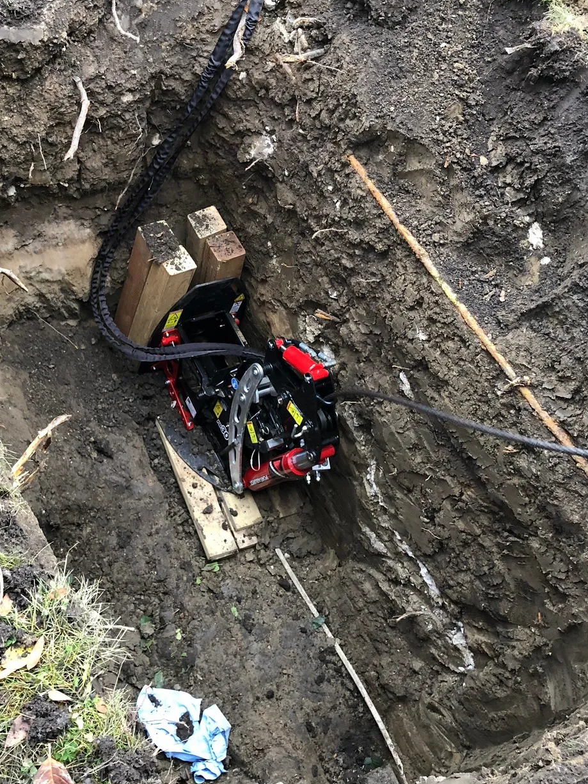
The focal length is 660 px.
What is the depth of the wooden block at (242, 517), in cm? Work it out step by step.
Endpoints: (223, 491), (246, 548)
Real span: about 36.5 cm
Apparent span = sqrt((246 - 223)^2 + (548 - 491)^2) = 61 px
Depth = focal length * real span / apparent span = 660 * 36.5 / 61 = 394.9 cm
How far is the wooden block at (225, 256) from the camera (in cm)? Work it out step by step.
Endpoints: (222, 232), (222, 279)
Real span: about 27.0 cm
Apparent span = 279 - 232 = 47 px
Depth = focal length * real span / apparent span = 660 * 27.0 / 47 = 379.1 cm
